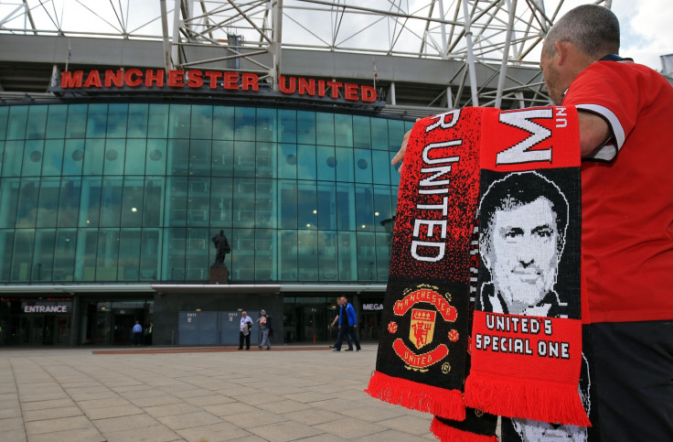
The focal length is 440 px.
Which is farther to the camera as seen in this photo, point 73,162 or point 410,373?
point 73,162

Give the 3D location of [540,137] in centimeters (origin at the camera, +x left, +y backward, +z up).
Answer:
(-63, -137, 26)

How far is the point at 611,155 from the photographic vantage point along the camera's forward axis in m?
1.36

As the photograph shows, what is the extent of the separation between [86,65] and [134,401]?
31.6m

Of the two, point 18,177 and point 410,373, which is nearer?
point 410,373

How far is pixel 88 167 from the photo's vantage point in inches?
1032

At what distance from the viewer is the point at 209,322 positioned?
25.0 metres

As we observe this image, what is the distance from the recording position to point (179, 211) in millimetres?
25656

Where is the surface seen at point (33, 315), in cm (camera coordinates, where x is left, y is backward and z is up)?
(1800, -2627, -559)

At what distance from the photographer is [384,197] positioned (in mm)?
28188

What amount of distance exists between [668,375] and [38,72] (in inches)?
1548

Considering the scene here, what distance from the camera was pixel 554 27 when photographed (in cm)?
170

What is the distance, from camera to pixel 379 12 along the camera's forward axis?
2522 centimetres

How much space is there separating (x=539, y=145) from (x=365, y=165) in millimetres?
27184

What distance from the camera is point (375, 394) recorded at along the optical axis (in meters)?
1.62

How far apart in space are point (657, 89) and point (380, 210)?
26479 millimetres

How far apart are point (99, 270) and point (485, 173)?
27.2 meters

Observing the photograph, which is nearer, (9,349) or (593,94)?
(593,94)

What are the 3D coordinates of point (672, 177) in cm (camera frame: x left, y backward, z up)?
(-107, -141, 14)

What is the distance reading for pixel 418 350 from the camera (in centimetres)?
155

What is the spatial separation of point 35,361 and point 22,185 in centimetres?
1664
